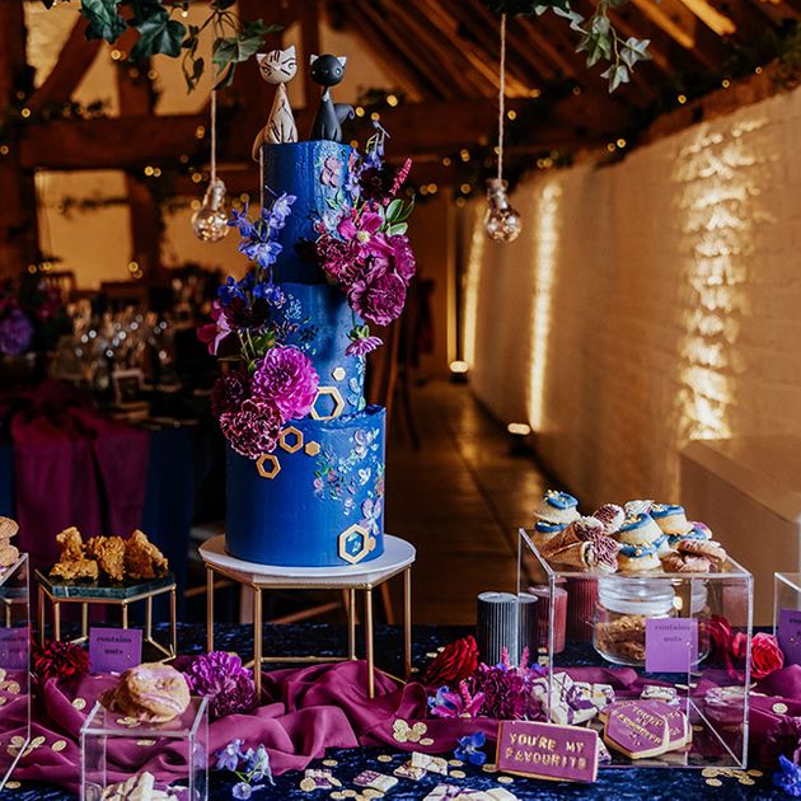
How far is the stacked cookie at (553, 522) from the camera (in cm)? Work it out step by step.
Opposite edges: (532, 538), (578, 501)
Physical size ≈ 9.7 cm
Apparent size = √((578 - 532)² + (538 - 501)²) = 59 px
Focal length ≈ 1070 px
Depth = focal length · physical size / apparent size = 1070 · 9.7 / 59 = 175.9 cm
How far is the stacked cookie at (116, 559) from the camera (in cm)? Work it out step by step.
Opposite edges: (52, 565), (168, 570)
Physical size ≈ 20.4 cm
Apparent size = √((168 - 52)² + (570 - 565)²) = 116 px
Depth = focal length · physical size / apparent size = 1070 · 20.4 / 116 = 188.2 cm
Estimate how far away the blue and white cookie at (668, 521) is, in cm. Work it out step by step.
Opposite edges: (653, 505), (690, 530)
Physical size ≈ 7.3 cm
Apparent size = √((690 - 653)² + (530 - 505)²) = 45 px
Depth = focal length · physical size / apparent size = 1070 · 7.3 / 45 = 173.6 cm
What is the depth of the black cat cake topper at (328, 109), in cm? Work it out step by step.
Opposite edges: (330, 54), (332, 142)
Physical size ≈ 14.3 cm
Apparent size = √((332 - 330)² + (142 - 54)²) = 88 px
Depth = focal length · physical size / apparent size = 1070 · 14.3 / 88 = 173.9 cm
